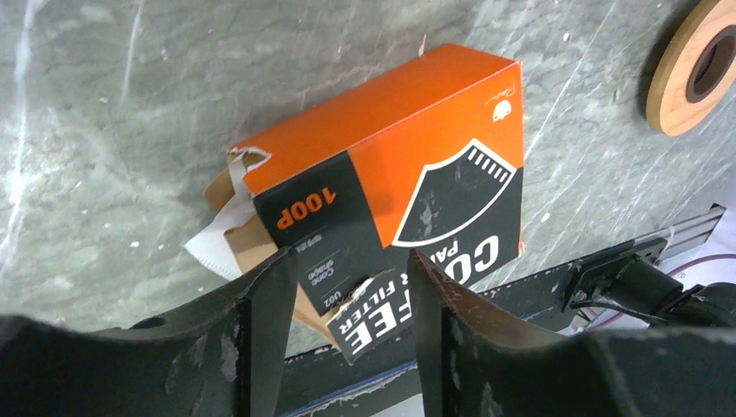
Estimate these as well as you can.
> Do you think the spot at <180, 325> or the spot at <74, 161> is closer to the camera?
the spot at <180, 325>
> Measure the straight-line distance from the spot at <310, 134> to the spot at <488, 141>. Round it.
0.08 meters
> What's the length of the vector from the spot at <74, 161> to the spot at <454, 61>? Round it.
0.17 meters
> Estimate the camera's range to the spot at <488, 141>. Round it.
0.18 meters
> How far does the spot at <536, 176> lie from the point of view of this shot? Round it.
0.31 meters
